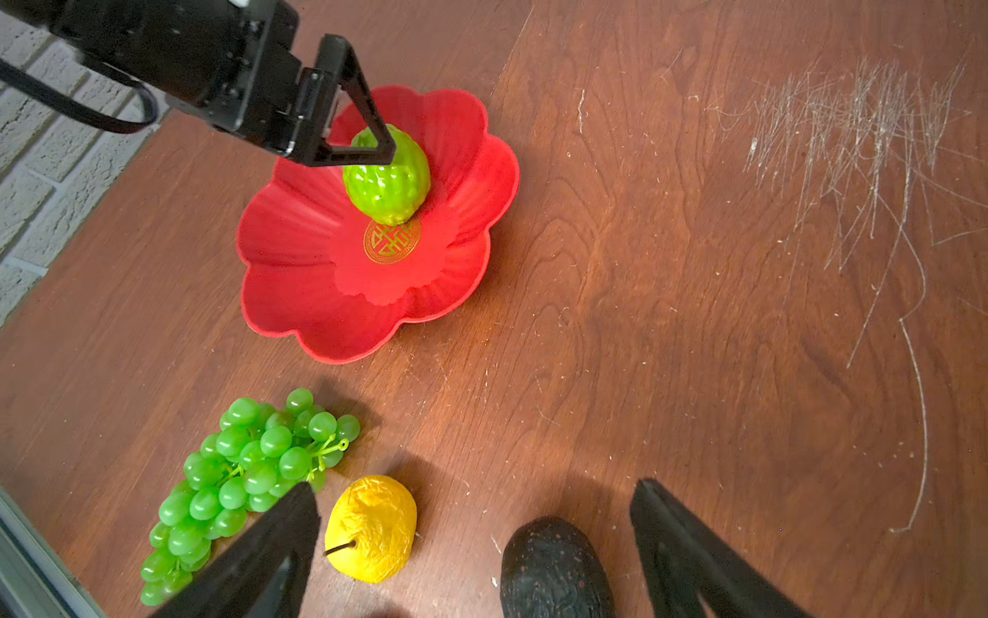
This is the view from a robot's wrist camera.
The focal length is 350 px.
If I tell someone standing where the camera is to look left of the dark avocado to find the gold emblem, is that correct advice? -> yes
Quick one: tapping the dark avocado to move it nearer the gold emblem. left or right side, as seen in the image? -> right
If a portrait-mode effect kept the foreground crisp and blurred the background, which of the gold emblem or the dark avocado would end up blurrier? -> the gold emblem
